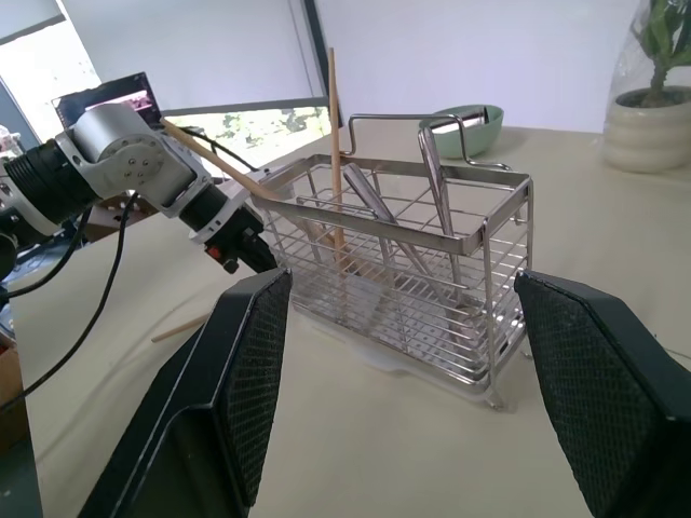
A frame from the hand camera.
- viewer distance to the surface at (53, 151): 319 millimetres
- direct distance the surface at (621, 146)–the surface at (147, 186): 519 millimetres
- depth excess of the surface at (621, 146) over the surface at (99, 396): 109 millimetres
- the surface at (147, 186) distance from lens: 355 millimetres
